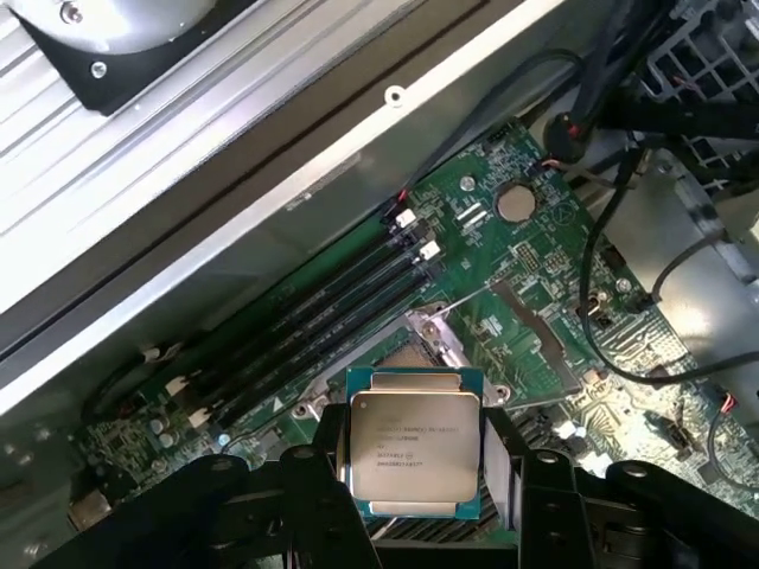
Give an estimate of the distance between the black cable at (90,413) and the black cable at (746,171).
32.7 cm
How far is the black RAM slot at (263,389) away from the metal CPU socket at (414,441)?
14.3 cm
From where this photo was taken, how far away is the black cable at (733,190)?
20.3 cm
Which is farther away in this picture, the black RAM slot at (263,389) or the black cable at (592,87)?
The black RAM slot
